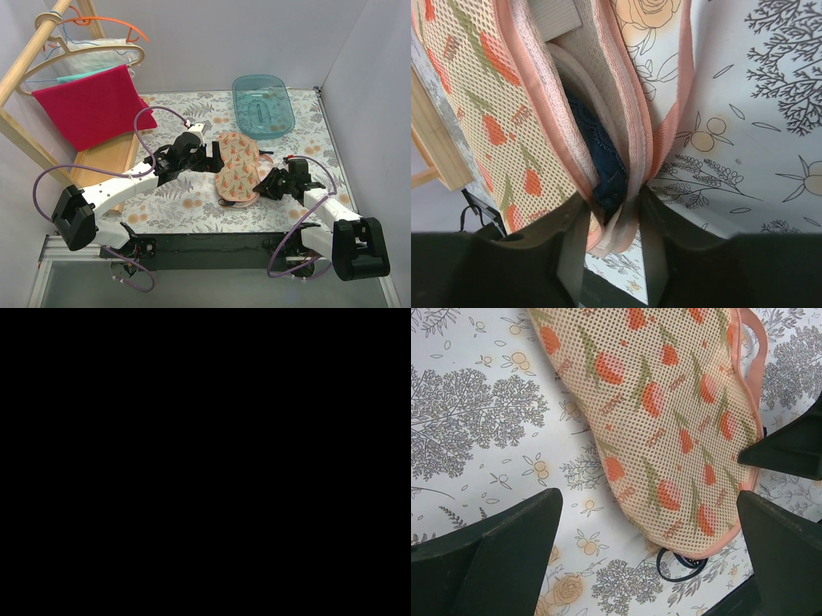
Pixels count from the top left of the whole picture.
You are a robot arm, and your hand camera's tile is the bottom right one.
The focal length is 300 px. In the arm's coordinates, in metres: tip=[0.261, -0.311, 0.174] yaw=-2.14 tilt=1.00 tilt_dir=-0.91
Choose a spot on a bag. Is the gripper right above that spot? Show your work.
Bag: pixel (657, 404)
Going straight down, the gripper lands at: (576, 485)
Error right in the image ~ 0.055 m
Error up in the image ~ 0.071 m
Image right, in the arm's axes = (cos(yaw), sin(yaw)) = (cos(-2.14), sin(-2.14)) = (-0.539, -0.842)
Image up, in the arm's axes = (-sin(yaw), cos(yaw)) = (0.842, -0.539)
Move = error right * image right + error up * image up = 0.055 * (-0.539, -0.842) + 0.071 * (0.842, -0.539) = (0.030, -0.085) m
Goal = tip + move = (0.261, -0.311) + (0.030, -0.085) = (0.291, -0.396) m
Distance to move = sqrt(0.030**2 + (-0.085)**2) = 0.090 m
Lined up (within 0.02 m)? 0.090 >= 0.02, so no
